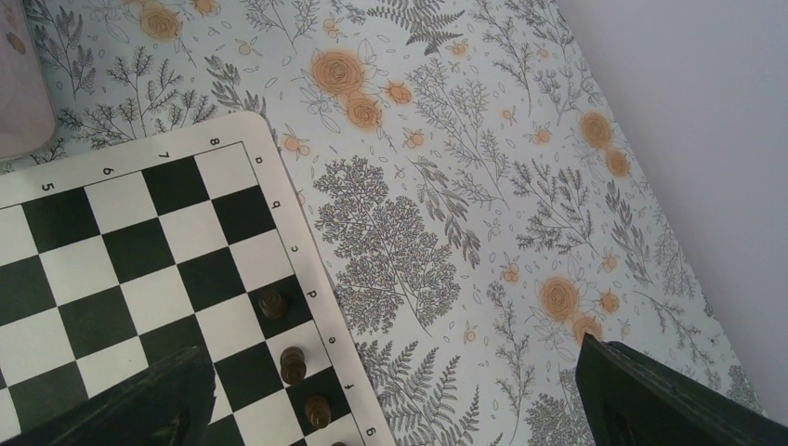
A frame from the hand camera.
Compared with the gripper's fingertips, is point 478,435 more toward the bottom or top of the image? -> Bottom
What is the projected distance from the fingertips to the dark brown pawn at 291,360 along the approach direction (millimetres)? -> 116 mm
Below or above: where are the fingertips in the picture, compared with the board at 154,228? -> Below
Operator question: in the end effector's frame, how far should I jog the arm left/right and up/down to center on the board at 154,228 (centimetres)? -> Left by 17.9 cm and down by 5.1 cm
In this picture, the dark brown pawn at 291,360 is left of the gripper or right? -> Left
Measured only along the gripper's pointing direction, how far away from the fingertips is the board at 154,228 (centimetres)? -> 17.8 cm
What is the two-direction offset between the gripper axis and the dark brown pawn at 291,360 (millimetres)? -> Left by 70 mm and down by 111 mm
